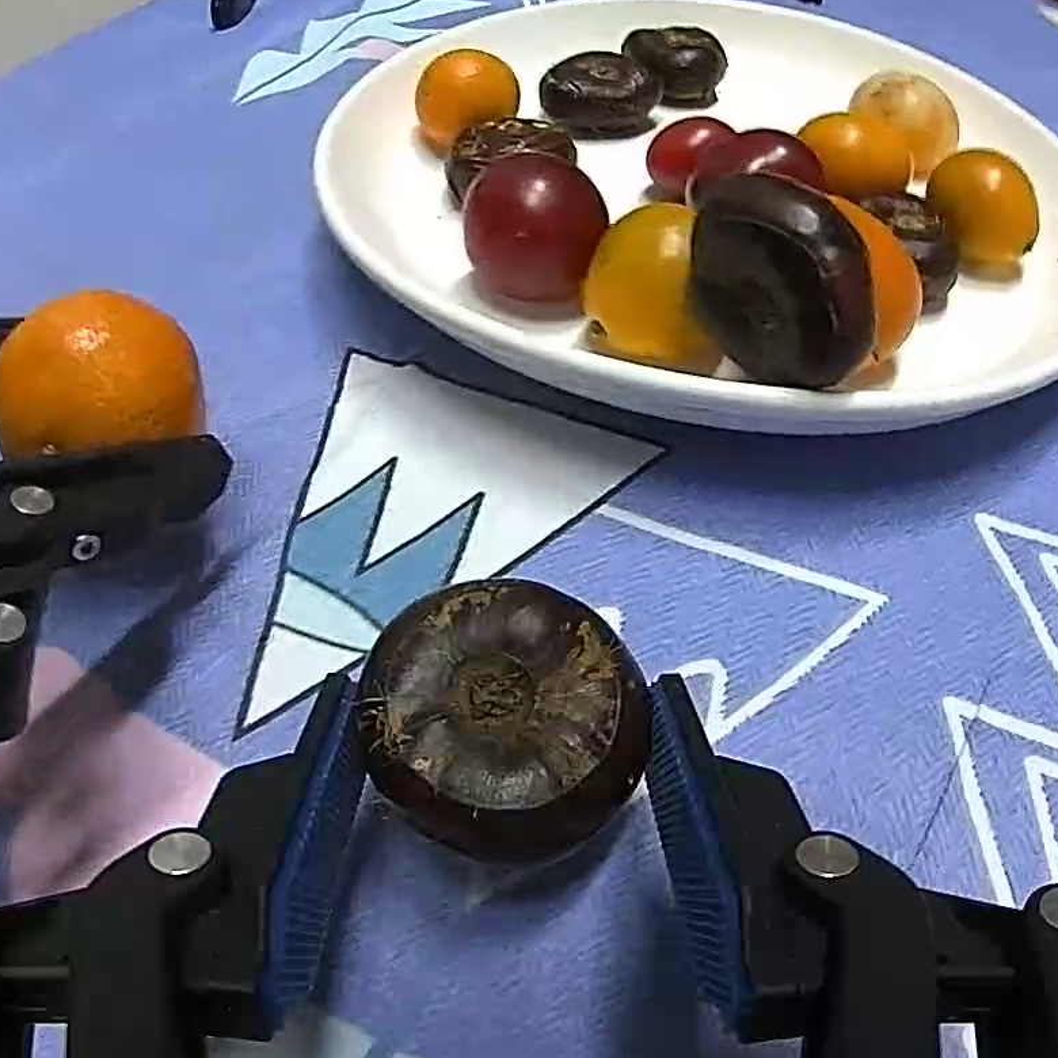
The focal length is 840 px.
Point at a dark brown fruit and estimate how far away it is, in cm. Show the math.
Location: (505, 710)
Edge pixels: (400, 615), (606, 821)
Size in pixels = sqrt((606 - 400)^2 + (821 - 615)^2) = 291 px
Real size: about 4.0 cm
Depth = focal length * real size / size in pixels = 840 * 4.0 / 291 = 11.5 cm
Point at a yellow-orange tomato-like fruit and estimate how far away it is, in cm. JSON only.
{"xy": [980, 189], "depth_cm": 20.7}
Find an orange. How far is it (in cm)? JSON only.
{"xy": [98, 373], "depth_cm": 13.7}
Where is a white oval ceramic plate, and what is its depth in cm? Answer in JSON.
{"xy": [994, 342], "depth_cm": 20.3}
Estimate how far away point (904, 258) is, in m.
0.178
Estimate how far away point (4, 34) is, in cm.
104.3
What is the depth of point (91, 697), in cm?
15.5
